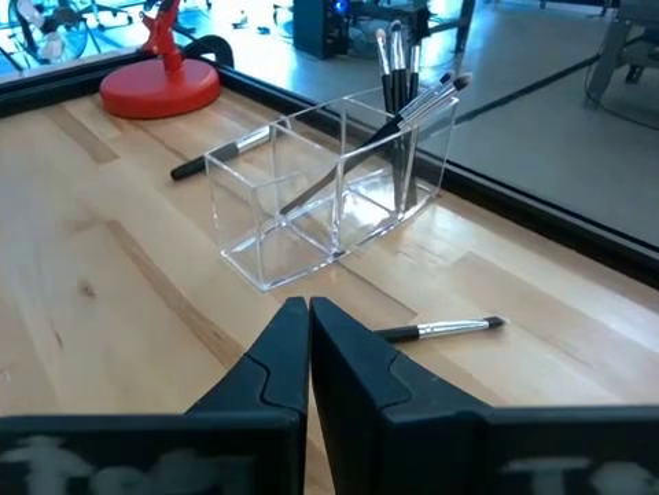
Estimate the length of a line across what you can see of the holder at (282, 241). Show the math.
Physical span ≈ 19.4 cm
Edges: (217, 232), (451, 121)
Span in the image = sqrt((451 - 217)^2 + (232 - 121)^2) = 259 px
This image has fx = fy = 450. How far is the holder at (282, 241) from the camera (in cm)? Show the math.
Depth = focal length * physical span / span in the image = 450 * 19.4 / 259 = 33.7 cm
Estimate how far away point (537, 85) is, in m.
2.762
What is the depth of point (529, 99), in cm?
259.5
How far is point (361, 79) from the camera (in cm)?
299.2
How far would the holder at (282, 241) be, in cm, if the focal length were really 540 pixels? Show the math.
Depth = focal length * physical span / span in the image = 540 * 19.4 / 259 = 40.4 cm
